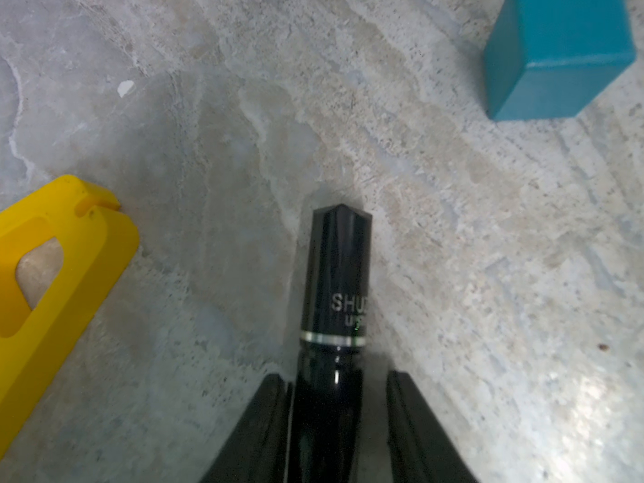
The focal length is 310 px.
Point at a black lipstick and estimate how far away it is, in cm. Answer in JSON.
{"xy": [328, 396], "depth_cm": 8.5}
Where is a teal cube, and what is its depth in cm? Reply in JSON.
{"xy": [559, 47], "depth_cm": 8.7}
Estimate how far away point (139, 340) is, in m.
0.115
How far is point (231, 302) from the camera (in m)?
0.113
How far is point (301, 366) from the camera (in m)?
0.090
